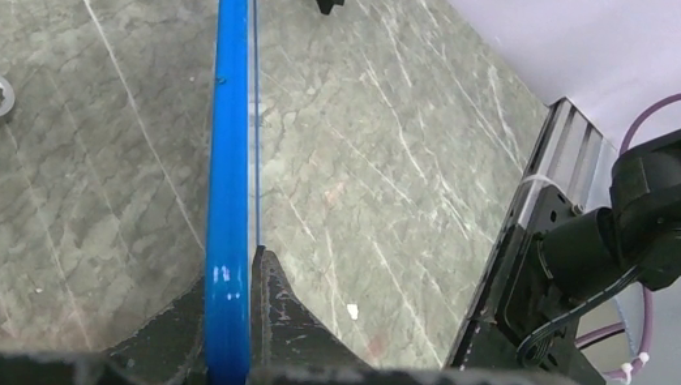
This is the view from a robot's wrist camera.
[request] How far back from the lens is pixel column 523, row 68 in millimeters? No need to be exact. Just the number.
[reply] 705
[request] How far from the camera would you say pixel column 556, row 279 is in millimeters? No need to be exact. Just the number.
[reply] 477
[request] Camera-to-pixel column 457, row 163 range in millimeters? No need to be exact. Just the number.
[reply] 507
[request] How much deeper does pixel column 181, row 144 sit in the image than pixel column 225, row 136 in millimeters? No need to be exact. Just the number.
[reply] 241
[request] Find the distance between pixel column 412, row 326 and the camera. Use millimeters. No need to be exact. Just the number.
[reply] 380
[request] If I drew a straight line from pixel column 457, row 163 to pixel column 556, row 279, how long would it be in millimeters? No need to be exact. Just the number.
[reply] 124
